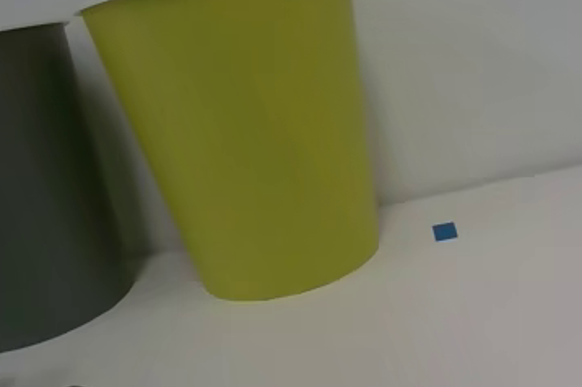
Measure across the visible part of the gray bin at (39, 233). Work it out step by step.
True size ≈ 24.3 cm
Edges: (47, 25), (47, 339)
Size in the image = 339 - 25 = 314 px
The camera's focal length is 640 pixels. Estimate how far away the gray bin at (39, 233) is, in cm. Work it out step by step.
Depth = focal length * true size / size in the image = 640 * 24.3 / 314 = 49.5 cm
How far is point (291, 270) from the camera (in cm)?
48.6
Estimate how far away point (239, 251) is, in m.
0.48
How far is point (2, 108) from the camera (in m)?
0.45
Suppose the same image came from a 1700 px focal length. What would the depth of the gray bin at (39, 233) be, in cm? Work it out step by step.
Depth = focal length * true size / size in the image = 1700 * 24.3 / 314 = 131.6 cm
